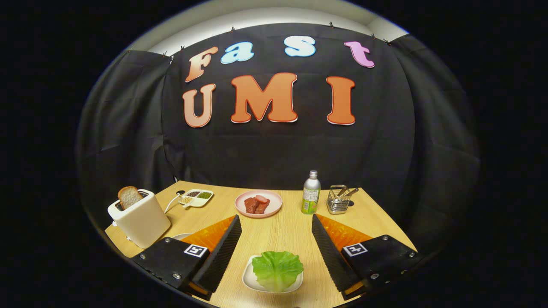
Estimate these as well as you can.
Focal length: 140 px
> Tell me the distance from the camera to the silver-and-green bottle. Use a full sentence. Don't guess: give "None" if it isn't shown.
The camera sees the silver-and-green bottle at a depth of 436 millimetres.
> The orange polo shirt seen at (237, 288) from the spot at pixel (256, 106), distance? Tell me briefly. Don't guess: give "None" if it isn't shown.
None
> How far is the spot at pixel (245, 149) from where the picture was taken? Use a full sentence.
The camera sees the spot at pixel (245, 149) at a depth of 779 millimetres.
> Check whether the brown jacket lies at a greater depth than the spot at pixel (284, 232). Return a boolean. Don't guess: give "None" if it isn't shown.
None
> Find a pink plate. Give the pixel, then the depth in mm. Don't guess: give "None" if it isn't shown.
(275, 205), 526 millimetres
> Estimate how far from the lens the light wooden table seen at (274, 233) is. Use a full sentence. Don't guess: give "None" if it isn't shown.
Seen from the camera, the light wooden table seen at (274, 233) lies at a depth of 381 millimetres.
> Compare the depth of the spot at pixel (293, 66) and the spot at pixel (202, 131); which is closer to the camera? Use a full sentence.
Between the spot at pixel (293, 66) and the spot at pixel (202, 131), the lens is nearest to the spot at pixel (293, 66).
